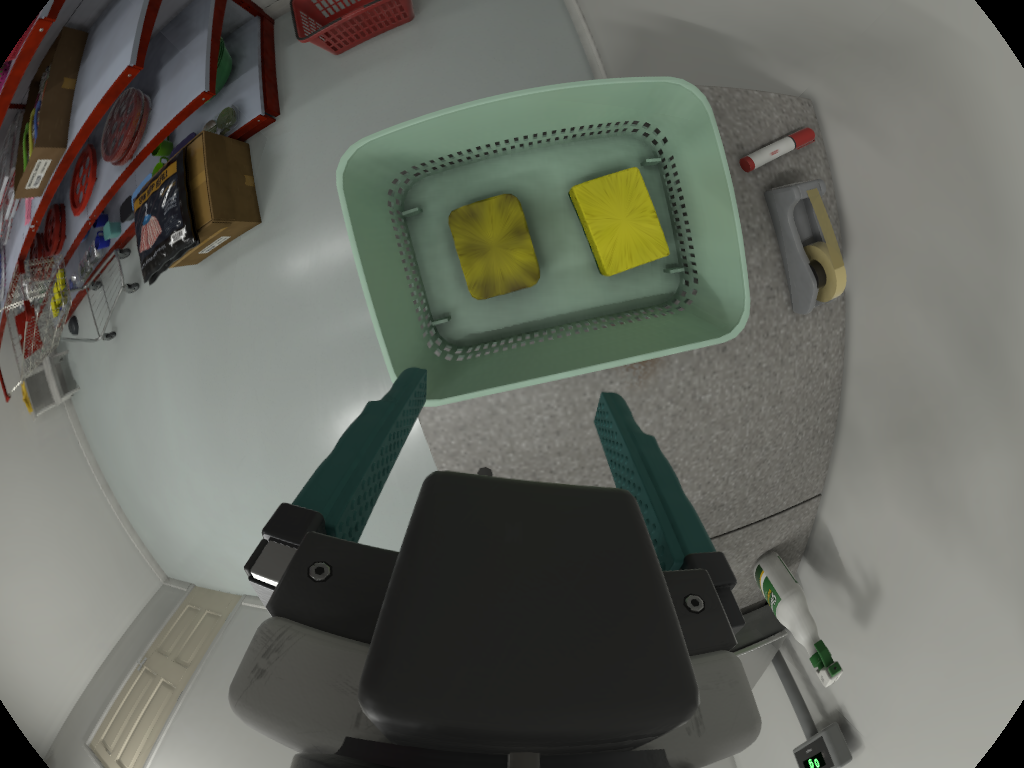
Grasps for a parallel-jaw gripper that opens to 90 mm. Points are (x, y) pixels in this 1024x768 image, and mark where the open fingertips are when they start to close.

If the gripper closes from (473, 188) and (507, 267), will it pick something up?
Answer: No

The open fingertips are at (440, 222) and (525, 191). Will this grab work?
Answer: Yes

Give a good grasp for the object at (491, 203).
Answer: [[457, 274], [544, 250]]

